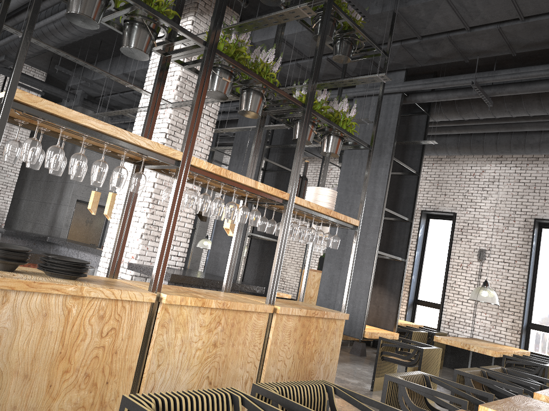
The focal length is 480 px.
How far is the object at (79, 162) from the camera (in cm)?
326.9
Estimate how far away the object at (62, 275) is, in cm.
304.2
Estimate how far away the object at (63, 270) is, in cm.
304.3
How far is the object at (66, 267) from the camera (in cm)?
304.6
